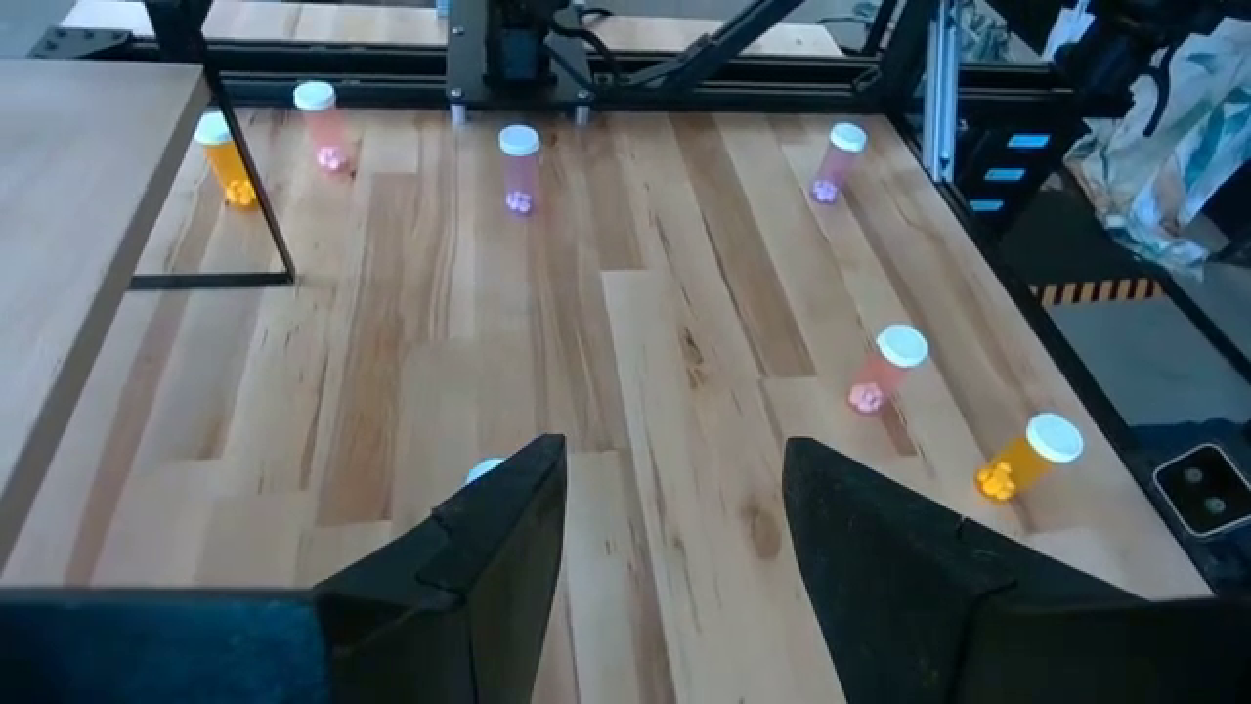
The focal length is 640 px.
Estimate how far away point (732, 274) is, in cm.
46.8
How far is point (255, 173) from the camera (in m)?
0.33
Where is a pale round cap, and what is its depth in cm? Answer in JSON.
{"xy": [1052, 437], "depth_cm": 33.4}
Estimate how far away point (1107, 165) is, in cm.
214.9
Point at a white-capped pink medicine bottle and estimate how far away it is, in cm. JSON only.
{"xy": [849, 137], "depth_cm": 48.9}
